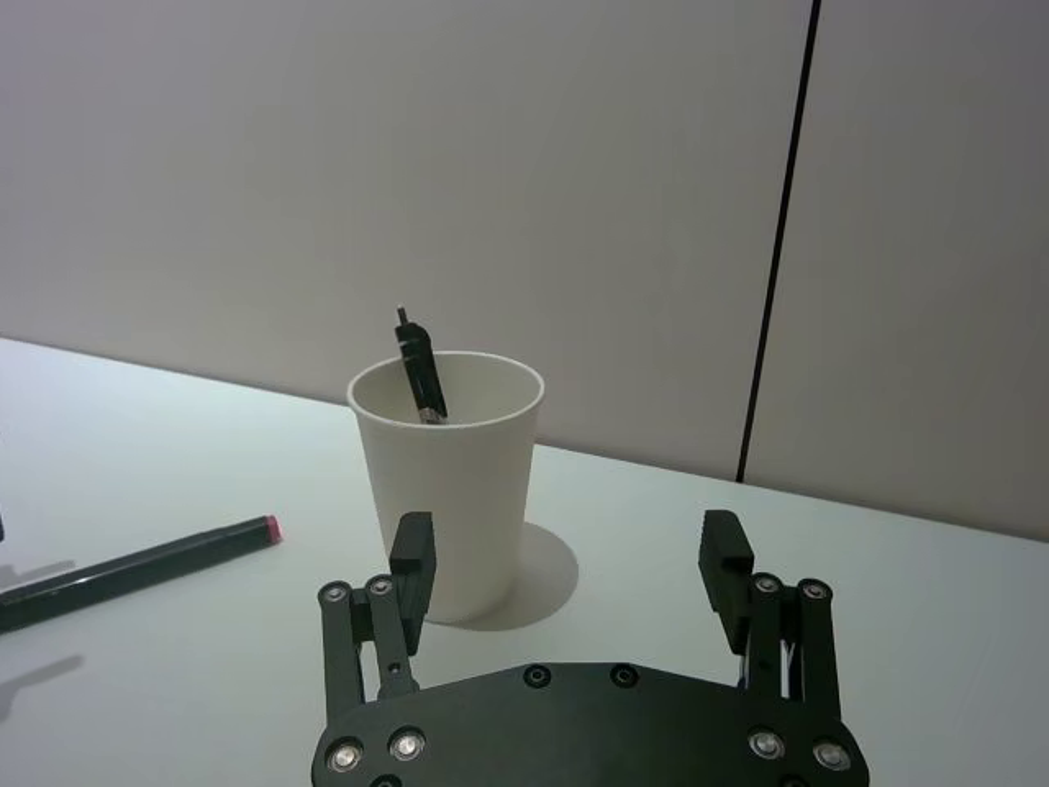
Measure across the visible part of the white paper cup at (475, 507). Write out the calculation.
Physical size ≈ 12.7 cm
Edge pixels: (436, 352), (499, 600)
Apparent size = √((499 − 436)² + (600 − 352)²) = 256 px
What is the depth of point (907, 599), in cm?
33.4
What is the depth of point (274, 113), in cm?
46.1
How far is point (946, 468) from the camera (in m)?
0.392
